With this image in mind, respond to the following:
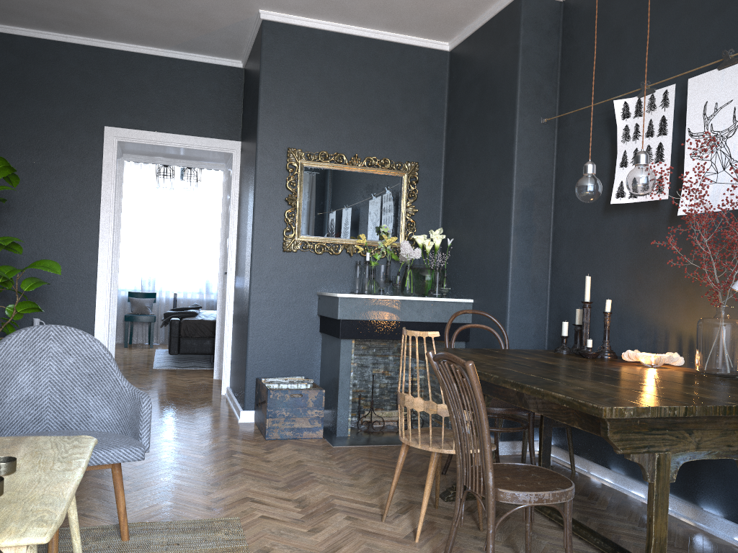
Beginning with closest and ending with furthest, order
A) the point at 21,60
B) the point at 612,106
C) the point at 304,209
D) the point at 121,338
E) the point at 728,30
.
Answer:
the point at 728,30 < the point at 612,106 < the point at 304,209 < the point at 21,60 < the point at 121,338

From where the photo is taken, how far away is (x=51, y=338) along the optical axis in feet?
8.24

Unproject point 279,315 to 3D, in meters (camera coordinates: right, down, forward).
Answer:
(-0.67, 0.22, 4.74)

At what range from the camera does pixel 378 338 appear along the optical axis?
436 centimetres

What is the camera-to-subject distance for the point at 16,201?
17.1ft

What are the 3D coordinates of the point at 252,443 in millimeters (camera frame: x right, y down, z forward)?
(-733, 991, 4026)

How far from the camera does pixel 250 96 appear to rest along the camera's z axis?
5.19 meters

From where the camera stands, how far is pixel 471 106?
15.4ft

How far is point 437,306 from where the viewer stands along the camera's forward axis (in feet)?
14.7

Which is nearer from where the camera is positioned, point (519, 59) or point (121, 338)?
point (519, 59)

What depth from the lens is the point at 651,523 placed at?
1999 mm

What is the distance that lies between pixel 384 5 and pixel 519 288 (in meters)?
2.19

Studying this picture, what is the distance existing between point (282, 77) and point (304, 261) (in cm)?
137

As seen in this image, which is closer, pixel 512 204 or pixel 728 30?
pixel 728 30

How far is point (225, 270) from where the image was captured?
21.7ft

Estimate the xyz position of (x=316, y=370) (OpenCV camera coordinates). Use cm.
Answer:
(-40, 63, 483)

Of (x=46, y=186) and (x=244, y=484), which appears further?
(x=46, y=186)

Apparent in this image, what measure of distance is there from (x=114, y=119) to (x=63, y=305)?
1627mm

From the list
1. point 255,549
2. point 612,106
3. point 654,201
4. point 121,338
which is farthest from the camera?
point 121,338

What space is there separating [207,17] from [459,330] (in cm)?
311

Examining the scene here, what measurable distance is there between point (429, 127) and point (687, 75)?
2244 millimetres

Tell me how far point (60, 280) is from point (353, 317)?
8.82 ft

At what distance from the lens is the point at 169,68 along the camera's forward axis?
18.3 feet
